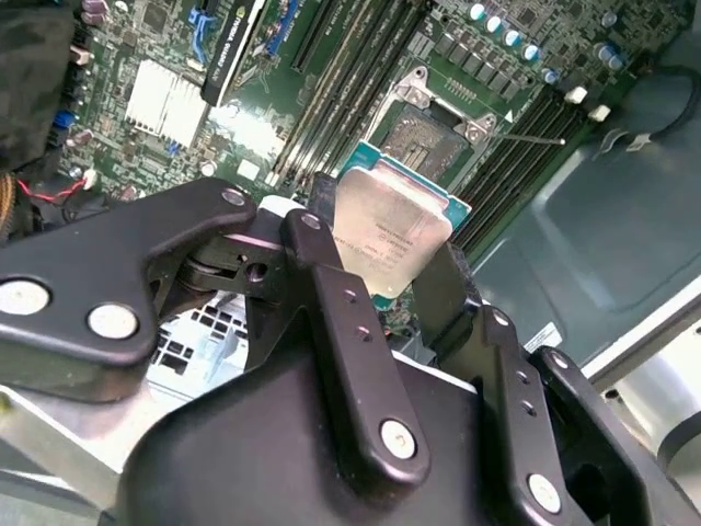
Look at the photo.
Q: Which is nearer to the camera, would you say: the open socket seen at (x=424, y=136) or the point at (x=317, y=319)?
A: The point at (x=317, y=319).
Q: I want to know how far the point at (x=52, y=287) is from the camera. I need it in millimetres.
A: 60 mm.
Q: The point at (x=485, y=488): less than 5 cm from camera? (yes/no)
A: No.
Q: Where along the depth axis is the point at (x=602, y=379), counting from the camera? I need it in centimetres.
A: 20.1 cm.
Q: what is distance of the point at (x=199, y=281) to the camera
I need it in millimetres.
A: 99 mm.
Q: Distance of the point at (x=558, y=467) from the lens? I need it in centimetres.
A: 7.3 cm.
